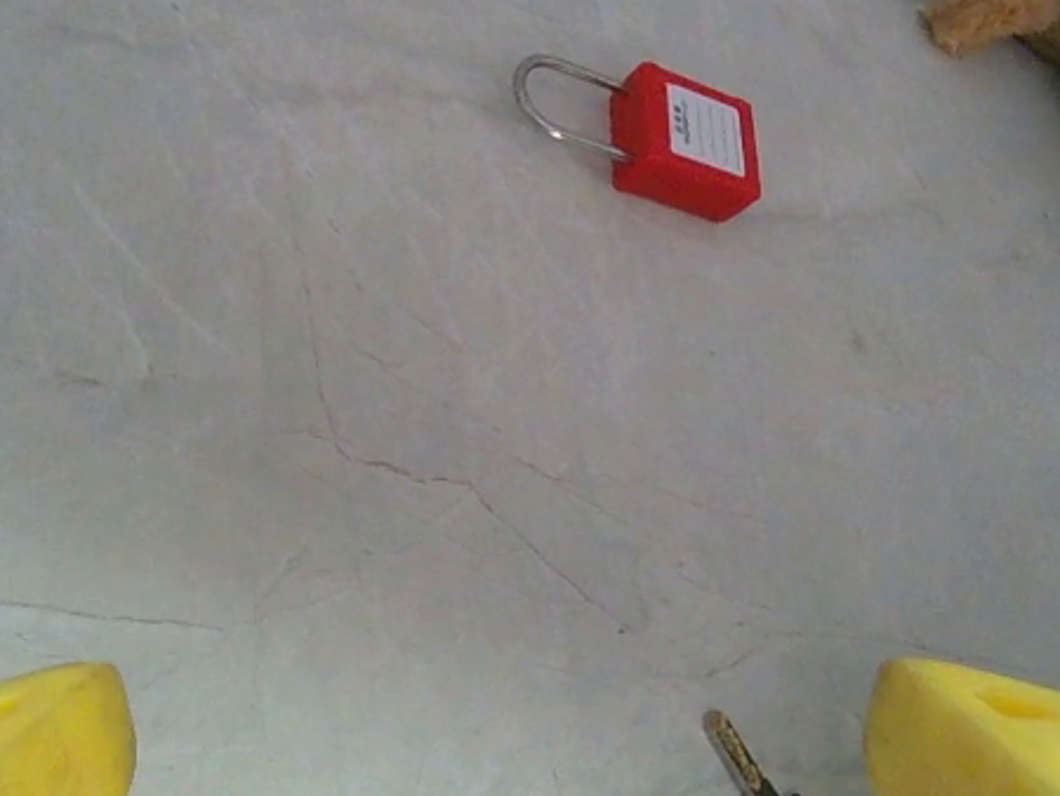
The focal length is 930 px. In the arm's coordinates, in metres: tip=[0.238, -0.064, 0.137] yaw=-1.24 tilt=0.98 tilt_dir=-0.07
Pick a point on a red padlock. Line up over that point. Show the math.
Red padlock: at (684, 154)
Going straight down, the gripper lands at: (203, 745)
Offset right in the picture: about 0.120 m
Offset up in the picture: about 0.169 m
Picture right, in the arm's axes = (cos(yaw), sin(yaw)) = (cos(-1.24), sin(-1.24)) = (0.325, -0.946)
Picture up, in the arm's axes = (-sin(yaw), cos(yaw)) = (0.946, 0.325)
Move = offset right * picture right + offset up * picture up = 0.120 * (0.325, -0.946) + 0.169 * (0.946, 0.325) = (0.199, -0.059) m
Target = tip + move = (0.238, -0.064) + (0.199, -0.059) = (0.437, -0.123) m
Length of the move = sqrt(0.199^2 + (-0.059)^2) = 0.208 m
Lined up before moving (within 0.02 m)? 0.208 >= 0.02, so no
